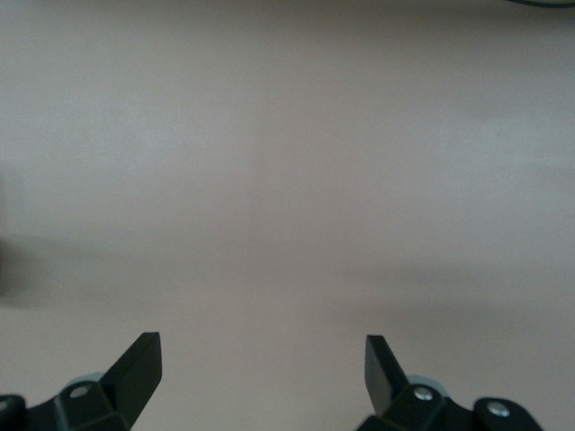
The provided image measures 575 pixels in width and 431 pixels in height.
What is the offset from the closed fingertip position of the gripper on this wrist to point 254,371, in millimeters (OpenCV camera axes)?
(-48, 199, 417)

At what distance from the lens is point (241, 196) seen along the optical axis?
553mm

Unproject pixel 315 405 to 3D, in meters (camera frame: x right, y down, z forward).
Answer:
(0.044, 0.320, 0.586)

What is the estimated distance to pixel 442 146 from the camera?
54.6 cm

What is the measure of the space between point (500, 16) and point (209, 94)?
46.2cm

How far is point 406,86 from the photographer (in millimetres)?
537

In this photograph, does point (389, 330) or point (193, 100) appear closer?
point (193, 100)

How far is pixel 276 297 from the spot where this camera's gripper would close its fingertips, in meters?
0.411

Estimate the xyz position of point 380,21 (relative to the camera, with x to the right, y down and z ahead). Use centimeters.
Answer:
(13.9, -30.0, 52.7)

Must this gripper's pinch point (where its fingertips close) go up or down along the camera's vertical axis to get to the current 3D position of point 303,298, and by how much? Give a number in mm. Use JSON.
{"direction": "down", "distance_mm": 74}

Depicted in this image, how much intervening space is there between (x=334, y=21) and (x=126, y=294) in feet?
1.784

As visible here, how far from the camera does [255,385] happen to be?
22.95 inches

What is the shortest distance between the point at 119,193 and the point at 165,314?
0.692 feet

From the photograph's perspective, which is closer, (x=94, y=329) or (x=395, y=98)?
(x=395, y=98)

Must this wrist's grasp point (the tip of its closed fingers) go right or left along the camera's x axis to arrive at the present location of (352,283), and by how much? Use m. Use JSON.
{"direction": "right", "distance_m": 0.113}

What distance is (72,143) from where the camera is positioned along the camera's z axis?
54.4 centimetres

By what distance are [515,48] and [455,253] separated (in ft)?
1.084

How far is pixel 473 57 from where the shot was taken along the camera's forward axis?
53.3 cm

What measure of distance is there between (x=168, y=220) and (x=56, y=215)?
182 millimetres

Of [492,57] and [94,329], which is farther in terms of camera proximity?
[94,329]

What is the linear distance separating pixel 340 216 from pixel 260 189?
0.134 metres

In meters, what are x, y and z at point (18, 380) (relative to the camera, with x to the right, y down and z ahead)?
(-0.457, 0.275, 0.581)

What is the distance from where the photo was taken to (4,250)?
56.1 centimetres

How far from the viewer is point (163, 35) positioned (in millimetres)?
529

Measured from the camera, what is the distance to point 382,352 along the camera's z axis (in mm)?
128
